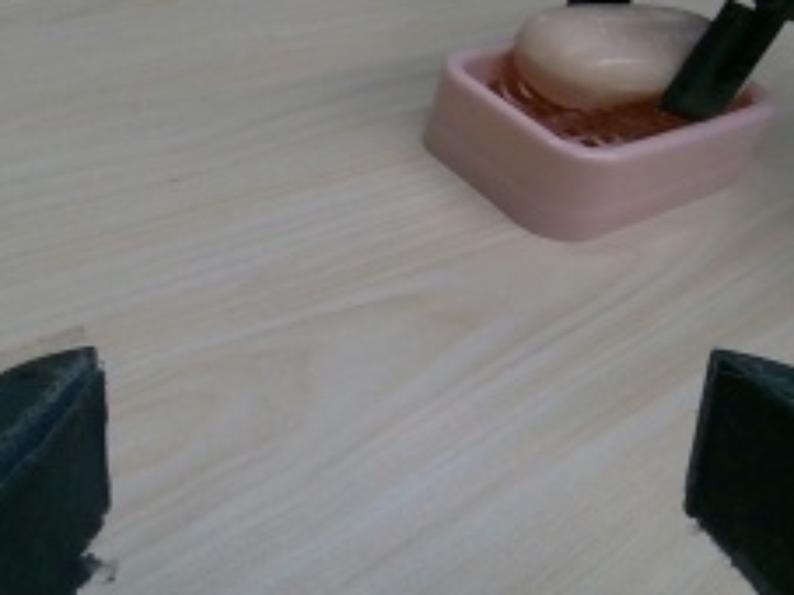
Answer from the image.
| the peach-coloured oval soap bar at (596, 54) maximum length | 0.060m |
